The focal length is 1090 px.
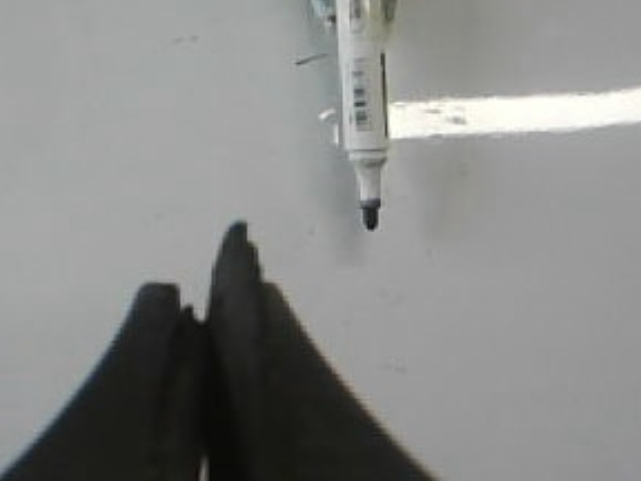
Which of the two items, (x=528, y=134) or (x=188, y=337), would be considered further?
(x=528, y=134)

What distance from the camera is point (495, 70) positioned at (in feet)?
1.236

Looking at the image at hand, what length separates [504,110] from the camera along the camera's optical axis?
377mm

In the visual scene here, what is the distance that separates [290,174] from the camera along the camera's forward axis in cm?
37.4

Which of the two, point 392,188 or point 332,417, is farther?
point 392,188

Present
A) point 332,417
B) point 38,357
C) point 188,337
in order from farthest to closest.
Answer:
1. point 38,357
2. point 188,337
3. point 332,417

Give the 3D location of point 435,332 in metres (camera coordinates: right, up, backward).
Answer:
(0.038, -0.030, -0.376)

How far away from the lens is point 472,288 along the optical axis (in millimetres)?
377

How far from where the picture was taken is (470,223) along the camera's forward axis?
0.377 m

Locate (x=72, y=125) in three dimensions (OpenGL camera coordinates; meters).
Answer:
(-0.086, 0.039, -0.370)

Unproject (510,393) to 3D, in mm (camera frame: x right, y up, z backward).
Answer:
(62, -49, -378)

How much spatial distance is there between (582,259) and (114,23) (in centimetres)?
17.7

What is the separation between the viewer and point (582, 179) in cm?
37.8

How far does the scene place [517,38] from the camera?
37.7 cm

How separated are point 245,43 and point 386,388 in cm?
12.5

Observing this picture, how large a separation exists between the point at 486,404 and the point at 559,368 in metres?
0.027

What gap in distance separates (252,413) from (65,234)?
0.285 meters

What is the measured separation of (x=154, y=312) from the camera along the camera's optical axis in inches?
4.68

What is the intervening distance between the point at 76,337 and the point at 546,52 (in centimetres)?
18.7

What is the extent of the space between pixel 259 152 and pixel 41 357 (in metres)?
0.102

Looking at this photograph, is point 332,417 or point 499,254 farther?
point 499,254

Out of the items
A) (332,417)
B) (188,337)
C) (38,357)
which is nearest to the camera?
(332,417)

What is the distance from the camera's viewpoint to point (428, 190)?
14.81 inches
